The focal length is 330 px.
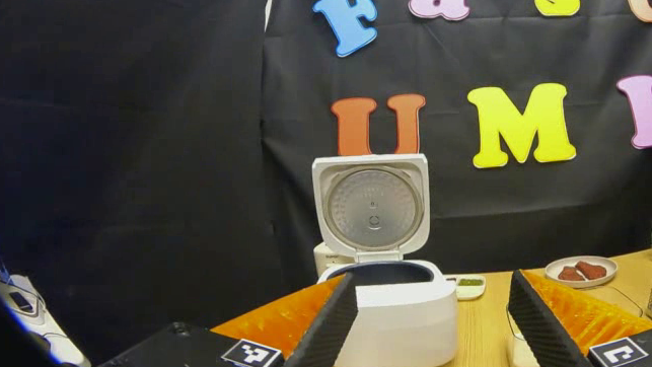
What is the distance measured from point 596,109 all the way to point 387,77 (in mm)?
692

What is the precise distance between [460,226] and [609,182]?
49.4 centimetres

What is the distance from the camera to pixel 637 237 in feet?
2.119

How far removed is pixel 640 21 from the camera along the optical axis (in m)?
0.549

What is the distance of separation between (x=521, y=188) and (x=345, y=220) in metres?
0.556

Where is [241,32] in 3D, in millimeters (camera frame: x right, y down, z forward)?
(-336, -558, 1000)

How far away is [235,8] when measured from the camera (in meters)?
0.966

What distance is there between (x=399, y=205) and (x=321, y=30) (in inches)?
32.88

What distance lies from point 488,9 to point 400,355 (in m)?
1.119

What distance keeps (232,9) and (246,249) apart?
35.09 inches

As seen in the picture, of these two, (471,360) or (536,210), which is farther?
(536,210)

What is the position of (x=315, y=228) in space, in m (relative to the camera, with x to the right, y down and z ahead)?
(-0.040, 0.170, 1.086)

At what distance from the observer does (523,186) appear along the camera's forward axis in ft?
2.686

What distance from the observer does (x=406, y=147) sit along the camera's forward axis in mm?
962

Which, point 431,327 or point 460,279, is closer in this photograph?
point 431,327

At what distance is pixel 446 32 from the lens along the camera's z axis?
0.891 meters

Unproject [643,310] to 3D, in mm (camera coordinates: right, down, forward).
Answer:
(526, 313, 335)

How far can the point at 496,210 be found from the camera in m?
0.854

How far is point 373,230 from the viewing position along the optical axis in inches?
25.70

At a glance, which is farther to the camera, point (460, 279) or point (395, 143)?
point (395, 143)

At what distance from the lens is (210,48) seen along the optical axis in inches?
36.02
